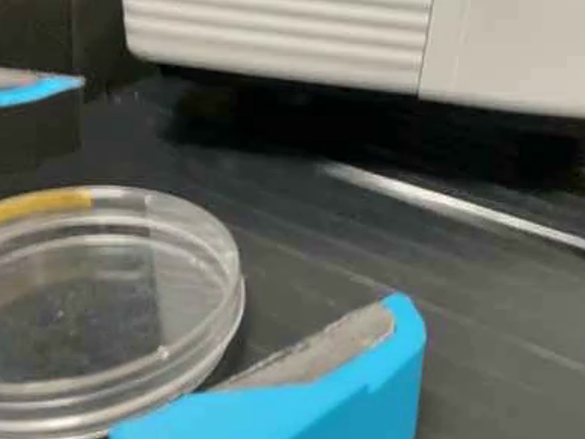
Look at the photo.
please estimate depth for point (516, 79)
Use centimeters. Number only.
25.1

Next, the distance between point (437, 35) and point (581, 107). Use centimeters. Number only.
6.3

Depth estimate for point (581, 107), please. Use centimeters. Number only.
25.2

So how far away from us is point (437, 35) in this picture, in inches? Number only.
9.8

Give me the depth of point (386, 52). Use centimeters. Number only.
25.6

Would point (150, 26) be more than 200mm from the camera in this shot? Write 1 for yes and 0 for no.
1

